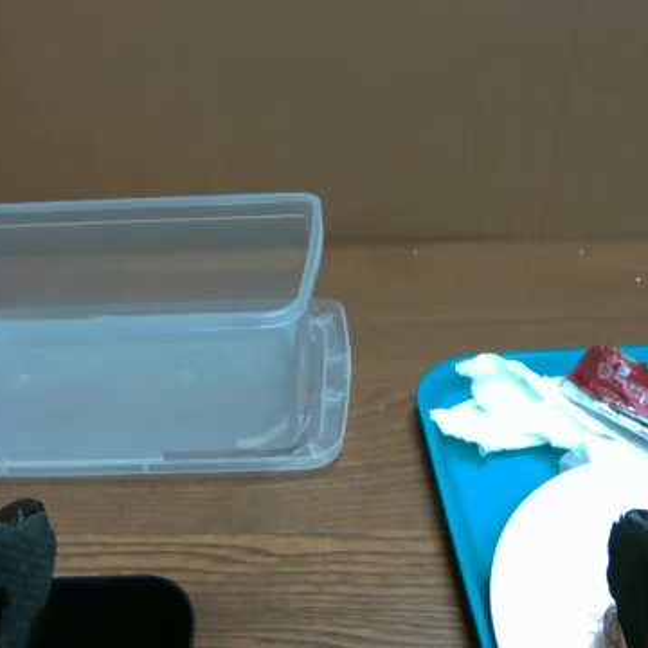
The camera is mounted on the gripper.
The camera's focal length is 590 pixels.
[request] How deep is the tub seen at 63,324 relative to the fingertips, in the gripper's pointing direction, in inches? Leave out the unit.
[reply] 7.6
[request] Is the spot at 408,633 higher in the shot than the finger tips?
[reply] no
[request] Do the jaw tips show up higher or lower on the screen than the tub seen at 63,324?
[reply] lower
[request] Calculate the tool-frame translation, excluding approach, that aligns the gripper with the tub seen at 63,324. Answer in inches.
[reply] 5.4 left / 2.2 down
